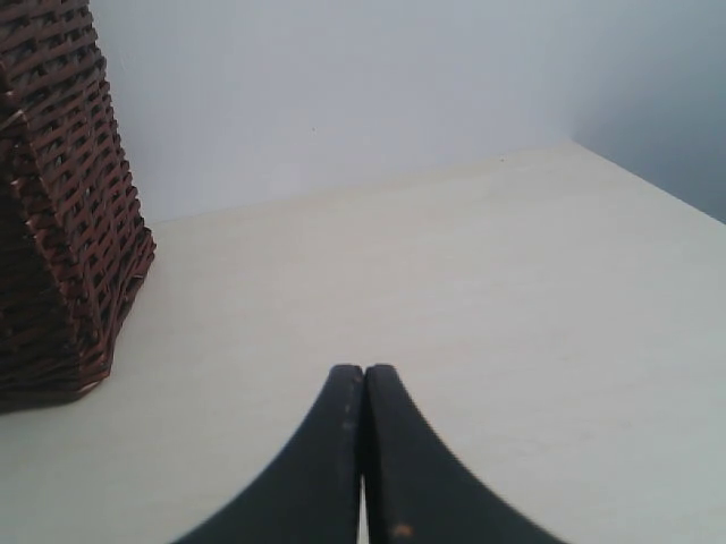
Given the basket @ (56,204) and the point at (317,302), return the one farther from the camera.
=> Probably the point at (317,302).
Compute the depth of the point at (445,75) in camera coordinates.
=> That's 601 millimetres.
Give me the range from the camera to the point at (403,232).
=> It's 544 millimetres away.
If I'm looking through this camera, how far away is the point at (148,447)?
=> Close to 353 millimetres.
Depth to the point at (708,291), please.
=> Maybe 415 millimetres.
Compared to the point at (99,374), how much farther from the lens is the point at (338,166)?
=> The point at (338,166) is 228 millimetres farther back.
